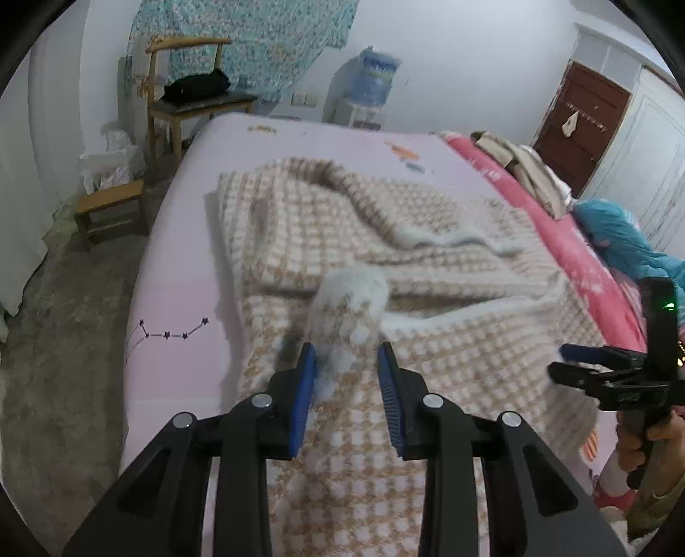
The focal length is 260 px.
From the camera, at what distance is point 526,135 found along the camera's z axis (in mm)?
1945

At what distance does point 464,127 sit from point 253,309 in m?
2.370

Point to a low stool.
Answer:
(111, 210)

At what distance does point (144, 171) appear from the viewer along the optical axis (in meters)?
1.008

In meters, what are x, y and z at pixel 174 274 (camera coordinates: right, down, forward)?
(-0.133, -0.011, 0.180)

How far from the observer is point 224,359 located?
0.498ft

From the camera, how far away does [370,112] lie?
1.408 meters

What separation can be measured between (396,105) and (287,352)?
6.370 feet

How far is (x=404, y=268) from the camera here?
0.678 ft

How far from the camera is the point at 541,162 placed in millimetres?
560

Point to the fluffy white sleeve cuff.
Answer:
[349,300]

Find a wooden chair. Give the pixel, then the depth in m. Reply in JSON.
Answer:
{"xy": [193, 108], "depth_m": 0.677}

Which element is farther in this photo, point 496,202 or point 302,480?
point 496,202

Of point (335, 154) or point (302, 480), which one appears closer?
point (302, 480)

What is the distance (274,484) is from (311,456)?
0.083 feet

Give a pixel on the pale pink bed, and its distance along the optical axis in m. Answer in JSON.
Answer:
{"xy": [180, 266], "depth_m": 0.186}

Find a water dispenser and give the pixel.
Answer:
(368,90)

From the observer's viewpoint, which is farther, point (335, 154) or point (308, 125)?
point (308, 125)

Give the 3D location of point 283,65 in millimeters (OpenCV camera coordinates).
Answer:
(-360, -1352, 1147)

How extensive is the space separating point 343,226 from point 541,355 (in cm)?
20.6

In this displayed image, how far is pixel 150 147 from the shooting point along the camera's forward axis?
88.6cm

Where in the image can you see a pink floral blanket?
[569, 249]

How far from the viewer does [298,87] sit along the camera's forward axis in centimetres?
132.5
